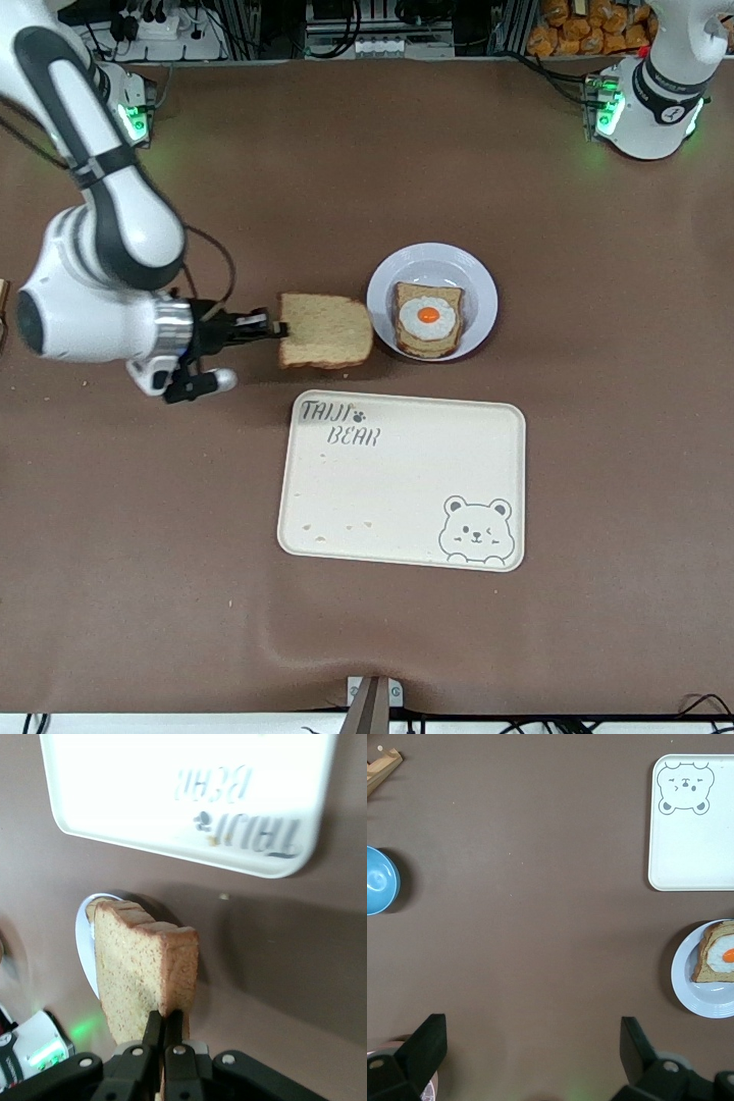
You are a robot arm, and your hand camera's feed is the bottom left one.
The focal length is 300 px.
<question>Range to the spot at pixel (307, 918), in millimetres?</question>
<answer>approx. 246 millimetres</answer>
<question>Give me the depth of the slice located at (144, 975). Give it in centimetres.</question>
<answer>approx. 15.8 centimetres</answer>
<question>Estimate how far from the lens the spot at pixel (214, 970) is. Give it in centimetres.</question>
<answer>approx. 33.7 centimetres</answer>
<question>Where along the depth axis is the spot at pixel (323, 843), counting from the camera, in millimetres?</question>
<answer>approx. 221 millimetres</answer>
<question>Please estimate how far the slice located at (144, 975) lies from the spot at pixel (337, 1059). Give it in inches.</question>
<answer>approx. 8.7 inches</answer>
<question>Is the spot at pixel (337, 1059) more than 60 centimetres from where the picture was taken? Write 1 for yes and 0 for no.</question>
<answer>0</answer>
